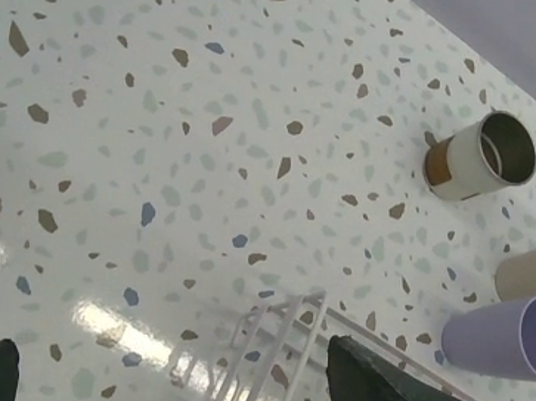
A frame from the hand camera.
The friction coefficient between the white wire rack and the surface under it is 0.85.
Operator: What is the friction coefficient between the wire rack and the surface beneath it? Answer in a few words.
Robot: It is 0.85
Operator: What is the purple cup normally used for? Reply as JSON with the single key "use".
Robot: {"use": "holding drinks"}
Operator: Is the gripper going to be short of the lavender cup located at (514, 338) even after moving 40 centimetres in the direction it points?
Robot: No.
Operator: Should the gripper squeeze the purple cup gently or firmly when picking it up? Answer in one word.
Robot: Gently
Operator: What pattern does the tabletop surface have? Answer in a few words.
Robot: Speckled terrazzo chips
